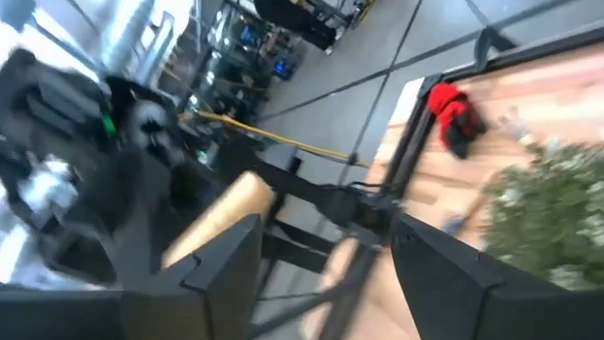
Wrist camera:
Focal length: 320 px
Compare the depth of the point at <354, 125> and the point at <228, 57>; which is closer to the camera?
The point at <354, 125>

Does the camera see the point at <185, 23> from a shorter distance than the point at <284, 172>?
No

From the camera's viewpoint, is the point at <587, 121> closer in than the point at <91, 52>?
Yes

